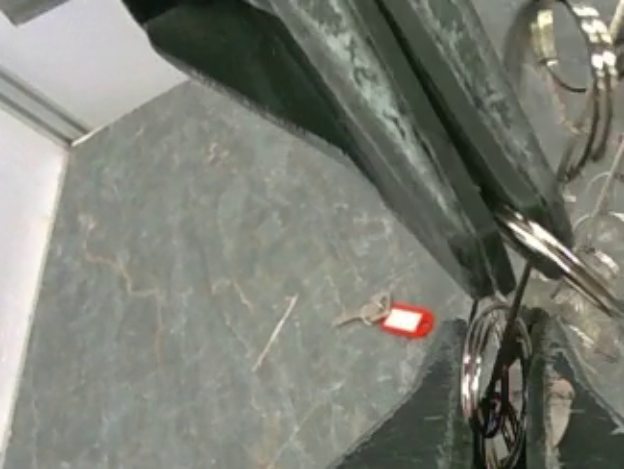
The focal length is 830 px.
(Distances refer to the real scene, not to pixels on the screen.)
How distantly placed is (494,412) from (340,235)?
606mm

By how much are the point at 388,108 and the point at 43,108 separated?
3.427ft

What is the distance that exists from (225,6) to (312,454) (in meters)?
0.520

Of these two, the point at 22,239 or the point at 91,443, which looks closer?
the point at 91,443

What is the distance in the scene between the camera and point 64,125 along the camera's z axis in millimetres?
1084

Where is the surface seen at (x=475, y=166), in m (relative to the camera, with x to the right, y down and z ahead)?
(0.017, -0.007, 0.085)

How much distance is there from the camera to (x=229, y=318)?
2.443 ft

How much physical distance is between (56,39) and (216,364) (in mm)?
464

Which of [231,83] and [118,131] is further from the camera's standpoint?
[118,131]

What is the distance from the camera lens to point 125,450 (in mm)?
743

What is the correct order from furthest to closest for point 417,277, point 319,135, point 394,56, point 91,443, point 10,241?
point 10,241 → point 91,443 → point 417,277 → point 319,135 → point 394,56

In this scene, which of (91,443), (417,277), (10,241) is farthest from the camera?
(10,241)

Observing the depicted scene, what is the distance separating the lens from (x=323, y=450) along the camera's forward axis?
2.001 feet

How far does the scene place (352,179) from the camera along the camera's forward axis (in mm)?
731

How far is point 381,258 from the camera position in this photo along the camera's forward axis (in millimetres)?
665

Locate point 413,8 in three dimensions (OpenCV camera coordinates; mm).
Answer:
(10, -22, 82)

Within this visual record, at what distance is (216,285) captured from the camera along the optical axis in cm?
77.6

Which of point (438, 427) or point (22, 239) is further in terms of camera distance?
point (22, 239)

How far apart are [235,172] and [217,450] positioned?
0.282 m

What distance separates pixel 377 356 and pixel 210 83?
0.507m

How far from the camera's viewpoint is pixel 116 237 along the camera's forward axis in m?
0.912

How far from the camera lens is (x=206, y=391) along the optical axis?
71.6 cm

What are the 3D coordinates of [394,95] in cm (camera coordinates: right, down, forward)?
(0.8, -1.4, 8.2)
